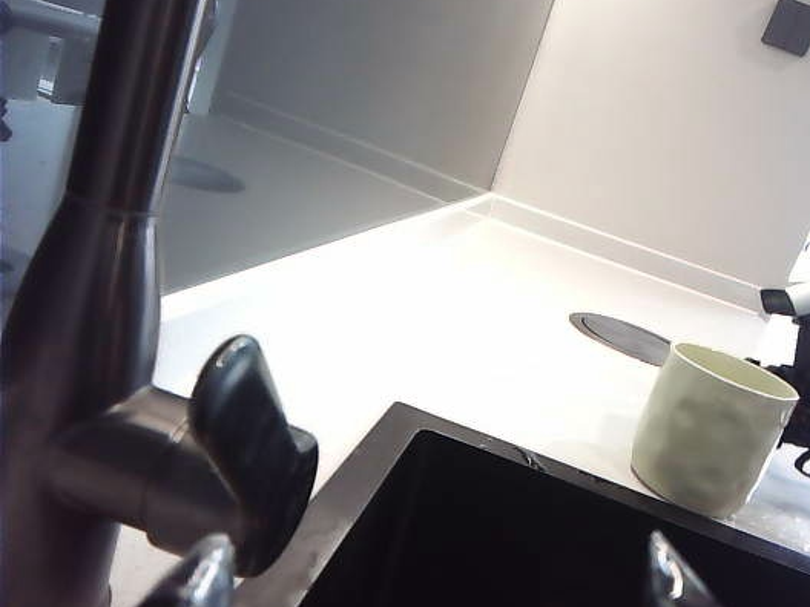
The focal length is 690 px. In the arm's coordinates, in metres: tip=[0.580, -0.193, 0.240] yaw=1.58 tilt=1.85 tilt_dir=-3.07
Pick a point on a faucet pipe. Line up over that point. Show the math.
Faucet pipe: pixel (108, 223)
Where the gripper would land: below the picture
Error right in the picture ≈ -0.102 m
Error up in the picture ≈ 0.101 m
Picture right, in the arm's axes = (cos(yaw), sin(yaw)) = (cos(1.58), sin(1.58)) = (-0.009, 1.000)
Picture up, in the arm's axes = (-sin(yaw), cos(yaw)) = (-1.000, -0.009)
Move = error right · picture right + error up · picture up = -0.102 · (-0.009, 1.000) + 0.101 · (-1.000, -0.009) = (-0.100, -0.103) m
Target = tip + move = (0.580, -0.193) + (-0.100, -0.103) = (0.480, -0.296) m
Distance to move = √((-0.100)² + (-0.103)²) = 0.144 m
Lined up before the move (within 0.02 m)? 0.144 ≥ 0.02, so no
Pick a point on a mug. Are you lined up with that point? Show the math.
Mug: pixel (714, 429)
Where the gripper would land: below the picture
Error right in the picture ≈ 0.171 m
Error up in the picture ≈ 0.340 m
Picture right, in the arm's axes = (cos(yaw), sin(yaw)) = (cos(1.58), sin(1.58)) = (-0.009, 1.000)
Picture up, in the arm's axes = (-sin(yaw), cos(yaw)) = (-1.000, -0.009)
Move = error right · picture right + error up · picture up = 0.171 · (-0.009, 1.000) + 0.340 · (-1.000, -0.009) = (-0.342, 0.168) m
Target = tip + move = (0.580, -0.193) + (-0.342, 0.168) = (0.238, -0.025) m
Distance to move = √((-0.342)² + 0.168²) = 0.381 m
Lined up (within 0.02 m)? 0.381 ≥ 0.02, so no
